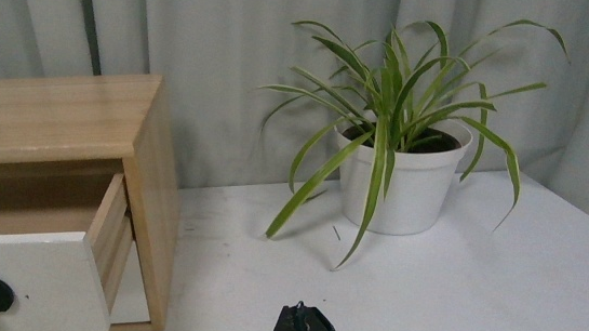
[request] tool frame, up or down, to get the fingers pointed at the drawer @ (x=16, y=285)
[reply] Down.
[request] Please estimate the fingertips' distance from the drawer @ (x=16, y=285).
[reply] 22.0 centimeters.
